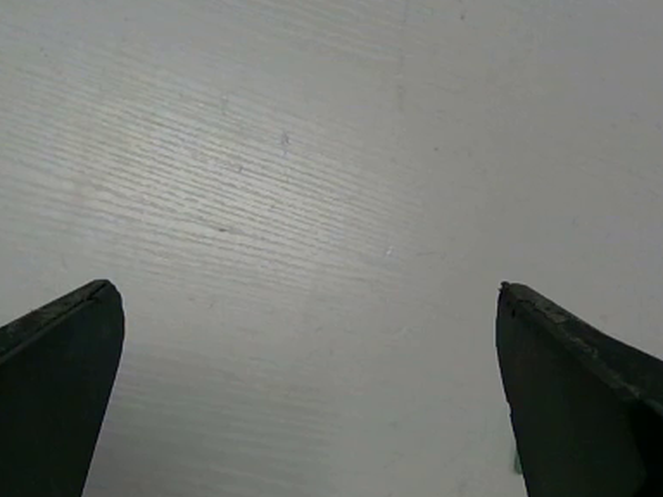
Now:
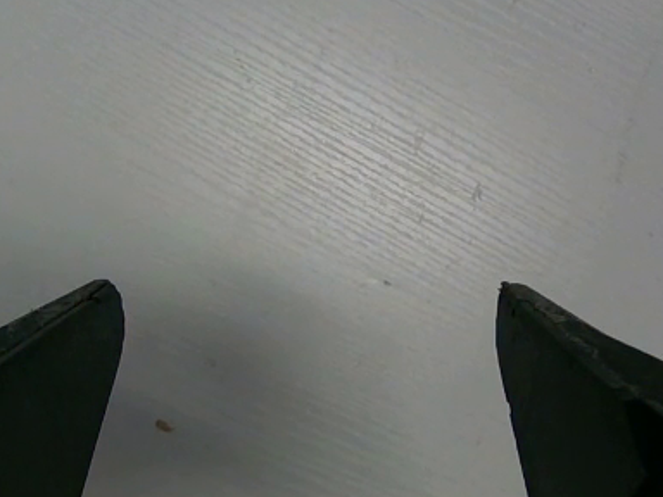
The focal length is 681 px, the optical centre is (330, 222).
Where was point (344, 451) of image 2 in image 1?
[215, 385]
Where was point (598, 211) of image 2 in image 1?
[389, 137]
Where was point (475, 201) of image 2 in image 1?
[284, 145]
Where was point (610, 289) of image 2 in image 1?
[413, 199]
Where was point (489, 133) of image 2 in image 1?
[284, 86]
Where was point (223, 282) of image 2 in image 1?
[71, 256]
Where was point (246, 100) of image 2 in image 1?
[60, 91]
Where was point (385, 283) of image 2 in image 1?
[221, 230]
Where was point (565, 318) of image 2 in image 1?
on the gripper
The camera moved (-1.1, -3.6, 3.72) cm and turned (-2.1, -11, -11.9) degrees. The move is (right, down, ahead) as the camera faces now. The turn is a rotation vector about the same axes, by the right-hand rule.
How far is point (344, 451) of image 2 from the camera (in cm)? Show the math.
Match in image 1: (215, 385)
Lens distortion: small
Corrected for the turn = (215, 385) rotated by (2.1, 11, 11.9) degrees = (319, 343)
Parallax in y = 343 − 451 = -108 px
Pixels from centre = 343 − 222 = 121 px
Depth = (focal length × move down − pixels from centre × move ahead) / parallax = (681 × (-3.6) − 121 × 3.72) / (-108) = (-2451.6 − 450.12) / (-108) = -2901.72 / (-108) = 26.9 cm
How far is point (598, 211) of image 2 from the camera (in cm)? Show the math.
Match in image 1: (389, 137)
Lens distortion: small
Corrected for the turn = (389, 137) rotated by (2.1, 11, 11.9) degrees = (544, 136)
Parallax in y = 136 − 211 = -75 px
Pixels from centre = 136 − 222 = -86 px
Depth = (focal length × move down − pixels from centre × move ahead) / parallax = (681 × (-3.6) − (-86) × 3.72) / (-75) = (-2451.6 − (-319.92)) / (-75) = -2131.68 / (-75) = 28.4 cm
